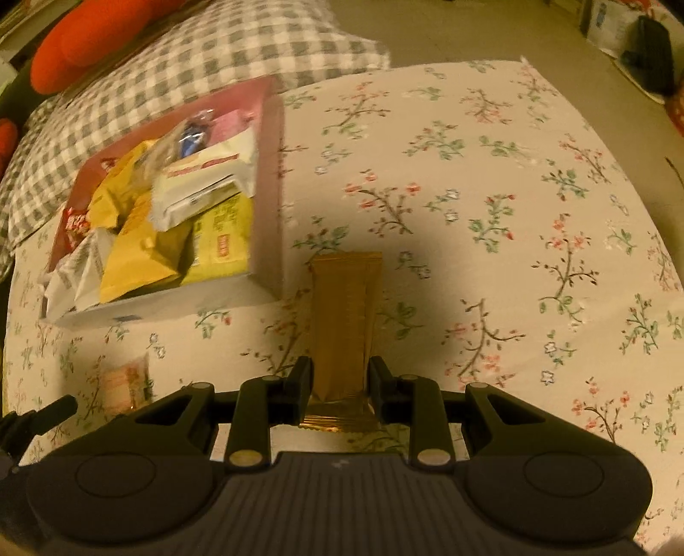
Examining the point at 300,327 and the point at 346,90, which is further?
the point at 346,90

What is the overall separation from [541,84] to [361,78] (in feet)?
0.658

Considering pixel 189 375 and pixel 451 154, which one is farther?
pixel 451 154

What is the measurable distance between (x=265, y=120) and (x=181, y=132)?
74 mm

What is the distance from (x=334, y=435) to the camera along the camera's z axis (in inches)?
6.64

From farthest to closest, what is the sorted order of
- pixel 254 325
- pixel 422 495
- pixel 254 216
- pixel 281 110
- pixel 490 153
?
pixel 281 110 → pixel 490 153 → pixel 254 325 → pixel 254 216 → pixel 422 495

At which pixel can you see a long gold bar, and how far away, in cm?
(344, 325), 14.9 cm

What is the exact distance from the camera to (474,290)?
18.7 cm

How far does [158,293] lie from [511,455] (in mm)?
192

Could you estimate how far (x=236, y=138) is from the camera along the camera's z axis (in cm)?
21.3

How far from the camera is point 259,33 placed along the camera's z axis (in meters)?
0.254

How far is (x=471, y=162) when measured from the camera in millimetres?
223

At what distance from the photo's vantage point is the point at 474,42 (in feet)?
2.654

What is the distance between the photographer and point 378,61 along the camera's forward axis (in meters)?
0.284

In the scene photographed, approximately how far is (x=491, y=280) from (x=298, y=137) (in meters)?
0.194

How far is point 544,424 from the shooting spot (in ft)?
0.196

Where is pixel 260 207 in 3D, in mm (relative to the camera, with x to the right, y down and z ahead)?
(-50, -43, 188)

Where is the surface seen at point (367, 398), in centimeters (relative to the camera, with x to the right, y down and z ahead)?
(1.1, 5.2, 13.3)
